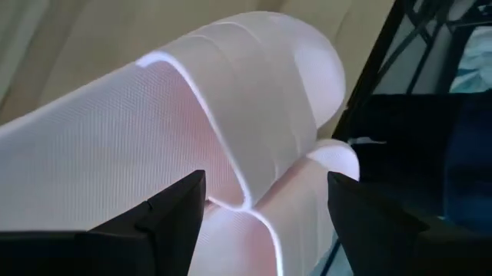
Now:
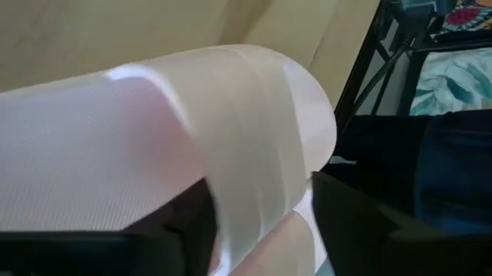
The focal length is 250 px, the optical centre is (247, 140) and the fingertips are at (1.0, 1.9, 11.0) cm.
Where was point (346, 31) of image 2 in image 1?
[372, 3]
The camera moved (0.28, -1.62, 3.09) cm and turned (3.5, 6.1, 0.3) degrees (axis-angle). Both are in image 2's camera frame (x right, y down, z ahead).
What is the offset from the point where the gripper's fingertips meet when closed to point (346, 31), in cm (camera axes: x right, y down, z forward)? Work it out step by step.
Match in image 1: (372, 3)
Lens distortion: small
Without the rotation = (372, 3) rotated by (-3.5, -6.1, -0.3) degrees = (337, 27)
Disparity in x = 337 - 346 = -9 px, too small to triangulate
Estimated depth ~ 21.2 cm
Right of the camera = (x - centre x) * depth / focal length = (346 - 247) * 21.2 / 250 = 8.4 cm
Down from the camera = (y - centre y) * depth / focal length = (31 - 140) * 21.2 / 250 = -9.2 cm
Offset = (right, down, depth) - fingertips = (8.4, -9.2, 21.2) - (1.0, 1.9, 11.0) = (7.4, -11.1, 10.2) cm
Between the fingers? no
